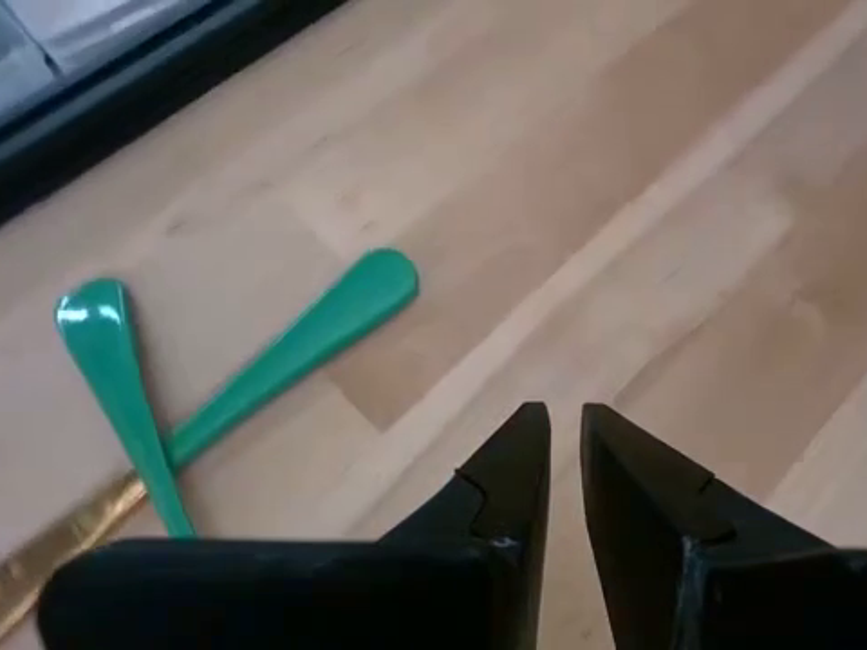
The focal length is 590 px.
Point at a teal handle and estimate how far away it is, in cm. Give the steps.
Location: (374, 289)
Endpoints: (185, 465), (407, 259)
Size in the image = √((407 − 185)² + (465 − 259)²) = 303 px
Physical size ≈ 9.1 cm
Distance = focal length × physical size ÷ size in the image = 590 × 9.1 ÷ 303 = 17.7 cm
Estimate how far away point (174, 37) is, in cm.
20.9
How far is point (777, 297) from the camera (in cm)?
19.3
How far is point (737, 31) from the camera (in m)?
0.237
